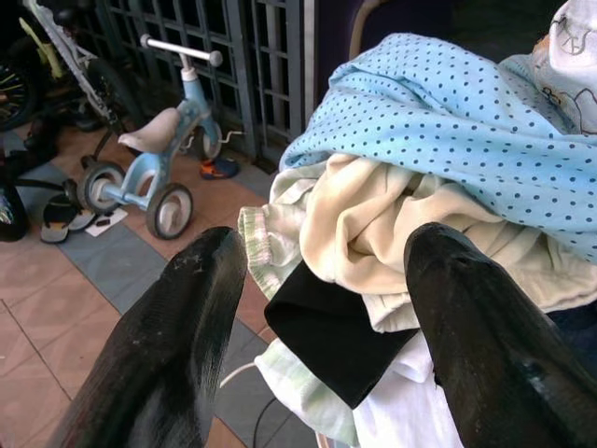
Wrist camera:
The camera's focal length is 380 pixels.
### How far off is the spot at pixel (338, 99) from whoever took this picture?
10.2 inches

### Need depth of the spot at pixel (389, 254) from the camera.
8.1 inches

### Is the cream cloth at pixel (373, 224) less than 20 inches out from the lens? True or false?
true

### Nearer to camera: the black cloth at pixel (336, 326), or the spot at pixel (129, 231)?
the black cloth at pixel (336, 326)

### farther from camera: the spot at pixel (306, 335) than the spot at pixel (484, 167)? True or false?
true

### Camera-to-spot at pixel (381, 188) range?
8.8 inches

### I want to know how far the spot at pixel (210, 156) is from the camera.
53.9 inches

